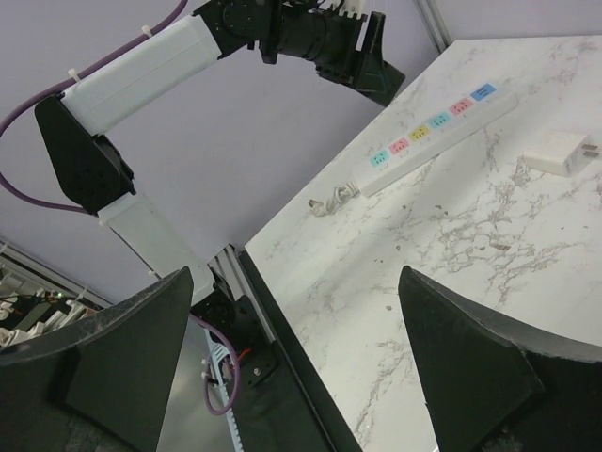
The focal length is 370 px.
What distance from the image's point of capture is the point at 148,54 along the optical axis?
40.4 cm

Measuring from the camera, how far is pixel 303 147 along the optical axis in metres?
0.89

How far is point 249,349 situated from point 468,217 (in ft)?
1.33

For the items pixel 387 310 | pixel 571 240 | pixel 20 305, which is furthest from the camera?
pixel 20 305

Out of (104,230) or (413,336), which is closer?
(413,336)

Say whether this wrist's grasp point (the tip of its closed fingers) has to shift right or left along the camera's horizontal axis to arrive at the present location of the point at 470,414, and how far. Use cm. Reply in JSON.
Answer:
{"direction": "right", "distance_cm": 4.3}

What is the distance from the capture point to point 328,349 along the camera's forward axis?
1.780ft

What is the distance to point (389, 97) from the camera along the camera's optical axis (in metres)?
0.58

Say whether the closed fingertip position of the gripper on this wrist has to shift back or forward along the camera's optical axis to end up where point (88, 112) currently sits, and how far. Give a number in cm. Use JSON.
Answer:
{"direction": "forward", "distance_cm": 25.5}

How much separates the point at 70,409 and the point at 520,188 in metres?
0.57

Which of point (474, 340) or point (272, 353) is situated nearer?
point (474, 340)

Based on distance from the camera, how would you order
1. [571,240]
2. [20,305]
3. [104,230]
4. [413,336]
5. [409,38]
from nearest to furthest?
[413,336] → [571,240] → [104,230] → [409,38] → [20,305]

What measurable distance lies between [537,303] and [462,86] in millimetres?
500

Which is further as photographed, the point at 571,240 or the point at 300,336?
the point at 300,336

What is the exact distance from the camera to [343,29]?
1.593 feet

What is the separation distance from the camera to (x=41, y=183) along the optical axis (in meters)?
0.70

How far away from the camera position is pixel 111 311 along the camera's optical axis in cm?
10.1

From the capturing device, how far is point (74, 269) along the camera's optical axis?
79.4 cm

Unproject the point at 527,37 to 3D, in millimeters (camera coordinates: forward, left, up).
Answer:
(710, -444, 370)

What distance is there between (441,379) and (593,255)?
0.41 meters

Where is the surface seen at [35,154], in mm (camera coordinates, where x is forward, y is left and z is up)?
(681, 495, 135)

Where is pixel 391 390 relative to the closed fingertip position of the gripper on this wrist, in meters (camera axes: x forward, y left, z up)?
(0.299, -0.115, -0.179)

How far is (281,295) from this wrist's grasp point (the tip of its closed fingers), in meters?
0.54

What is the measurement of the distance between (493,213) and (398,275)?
0.16 meters

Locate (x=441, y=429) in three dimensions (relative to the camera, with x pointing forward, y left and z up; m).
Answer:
(0.107, -0.042, -0.059)

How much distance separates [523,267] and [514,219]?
3.01 inches

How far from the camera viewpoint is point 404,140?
69.0cm
